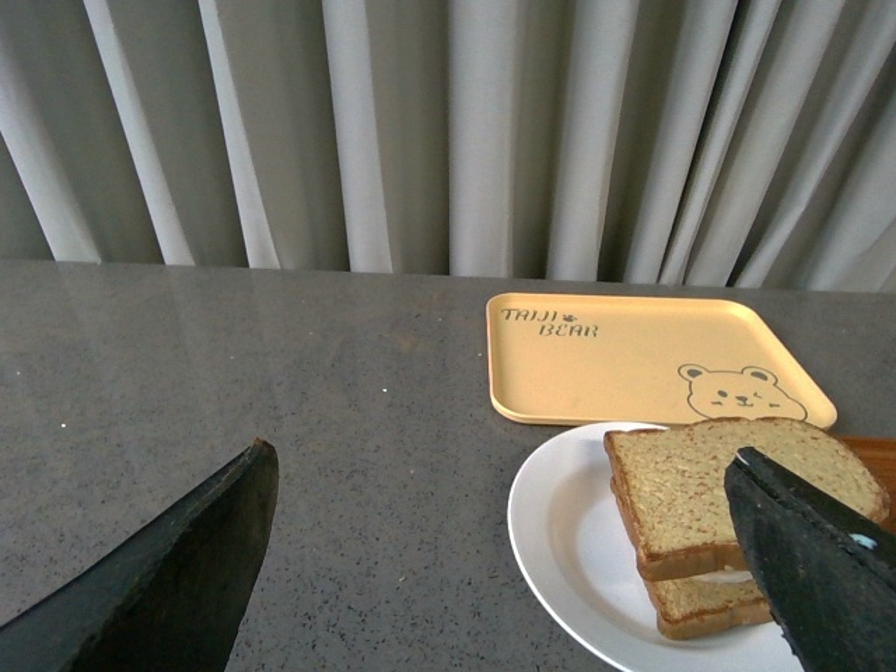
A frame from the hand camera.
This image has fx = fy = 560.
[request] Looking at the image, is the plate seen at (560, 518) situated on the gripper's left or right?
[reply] Right, that's it.
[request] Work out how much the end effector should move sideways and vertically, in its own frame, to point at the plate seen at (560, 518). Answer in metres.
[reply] It's 0.069 metres to the right and 0.226 metres down.
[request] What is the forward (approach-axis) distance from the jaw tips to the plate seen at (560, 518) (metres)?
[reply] The plate seen at (560, 518) is 0.194 metres ahead.
